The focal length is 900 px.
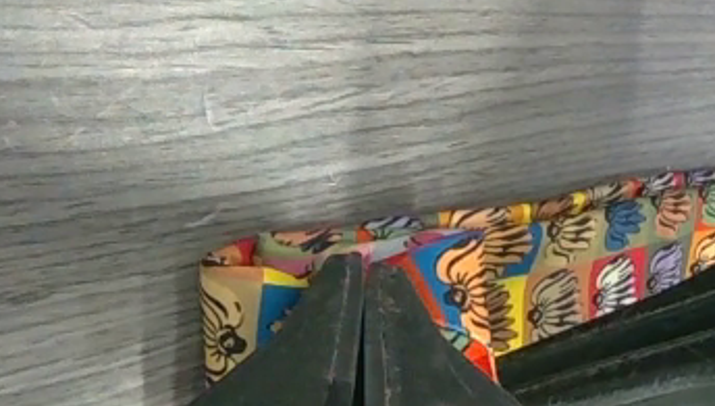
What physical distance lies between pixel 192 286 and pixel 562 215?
87 millimetres

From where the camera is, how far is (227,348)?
14.8cm

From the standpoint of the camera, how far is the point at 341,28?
0.503 feet

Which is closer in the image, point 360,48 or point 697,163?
point 360,48

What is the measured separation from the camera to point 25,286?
0.425 feet

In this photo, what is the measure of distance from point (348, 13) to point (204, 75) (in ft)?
0.10

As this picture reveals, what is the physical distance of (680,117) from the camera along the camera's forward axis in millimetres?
231

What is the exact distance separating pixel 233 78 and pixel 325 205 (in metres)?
0.03

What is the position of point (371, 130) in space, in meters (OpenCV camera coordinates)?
(0.003, -0.013, 0.164)

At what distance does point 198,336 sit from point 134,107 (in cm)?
4.1

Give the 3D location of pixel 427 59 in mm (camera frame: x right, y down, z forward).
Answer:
(13, -27, 168)

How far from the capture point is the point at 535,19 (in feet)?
0.61

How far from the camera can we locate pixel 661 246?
0.22 m

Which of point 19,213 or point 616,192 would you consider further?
point 616,192

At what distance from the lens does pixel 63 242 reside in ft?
0.43

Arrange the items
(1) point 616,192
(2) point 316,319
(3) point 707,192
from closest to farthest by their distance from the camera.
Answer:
(2) point 316,319 → (1) point 616,192 → (3) point 707,192

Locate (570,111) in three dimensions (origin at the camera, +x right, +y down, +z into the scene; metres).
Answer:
(0.048, -0.021, 0.200)

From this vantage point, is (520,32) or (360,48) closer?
(360,48)

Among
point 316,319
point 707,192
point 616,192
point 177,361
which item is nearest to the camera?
point 316,319

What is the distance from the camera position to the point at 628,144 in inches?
8.65

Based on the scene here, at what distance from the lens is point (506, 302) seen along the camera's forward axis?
0.619ft

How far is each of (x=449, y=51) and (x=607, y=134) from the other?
6.0 cm
